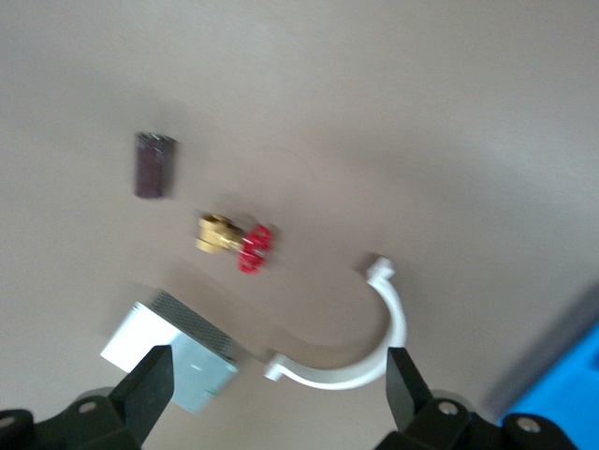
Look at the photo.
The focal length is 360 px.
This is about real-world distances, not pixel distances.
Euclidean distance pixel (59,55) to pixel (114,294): 10 inches
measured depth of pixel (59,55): 14 inches
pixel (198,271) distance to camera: 16 inches
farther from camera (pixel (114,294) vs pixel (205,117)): pixel (114,294)
